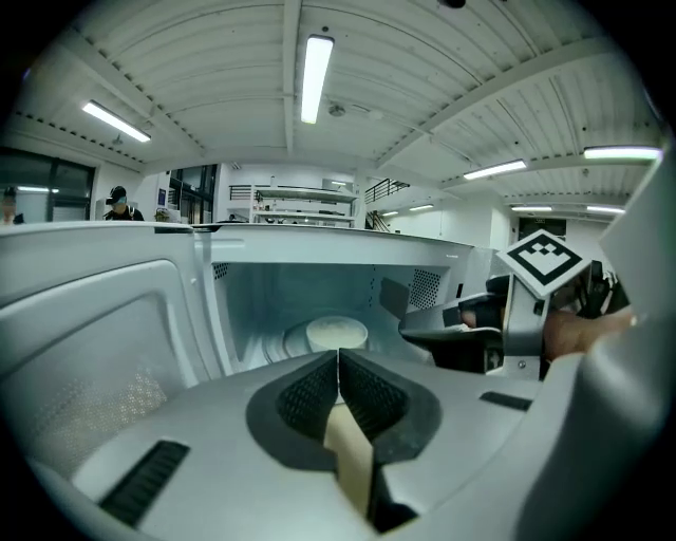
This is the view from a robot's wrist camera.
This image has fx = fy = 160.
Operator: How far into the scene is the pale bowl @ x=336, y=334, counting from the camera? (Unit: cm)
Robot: ~25.0 centimeters.
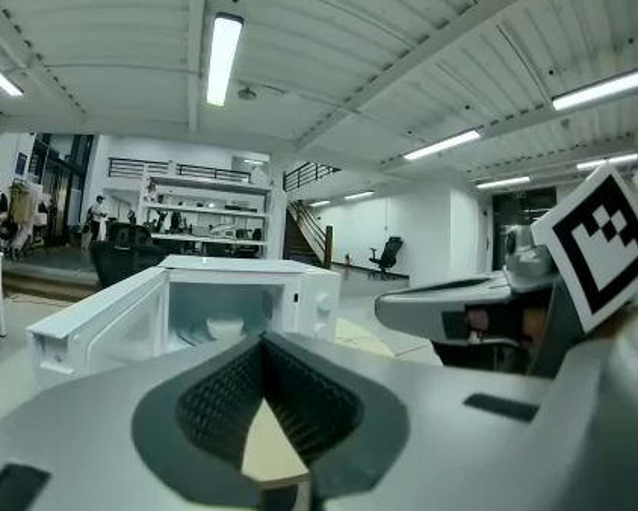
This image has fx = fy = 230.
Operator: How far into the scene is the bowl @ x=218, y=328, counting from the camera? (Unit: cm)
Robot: ~54.9 centimeters.
